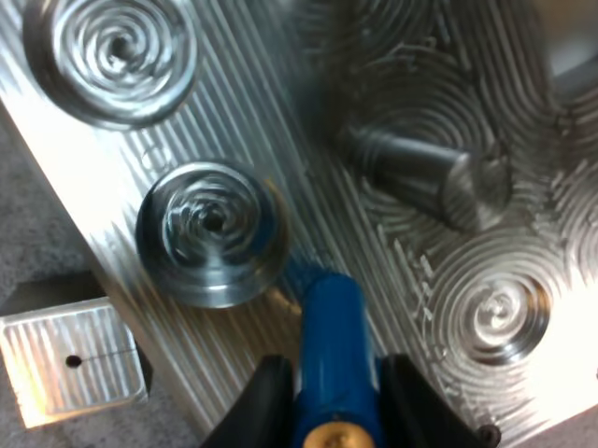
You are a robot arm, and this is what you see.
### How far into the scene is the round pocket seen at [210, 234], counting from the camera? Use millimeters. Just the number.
157

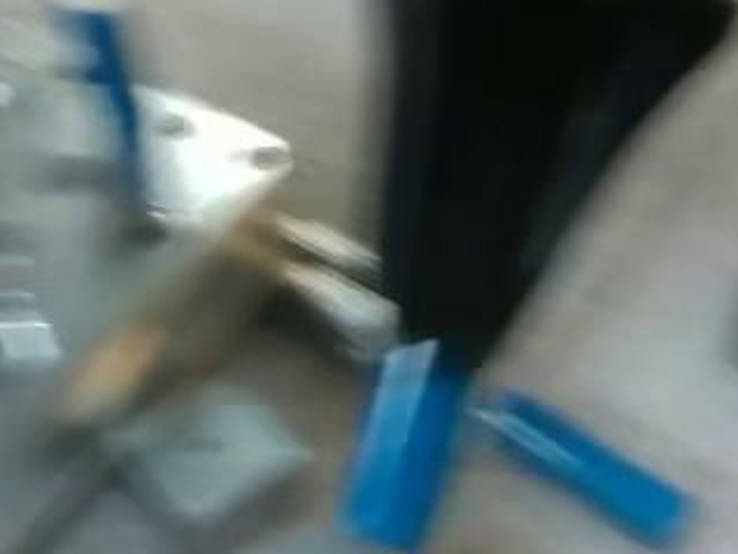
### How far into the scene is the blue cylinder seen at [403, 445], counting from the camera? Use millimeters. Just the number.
241

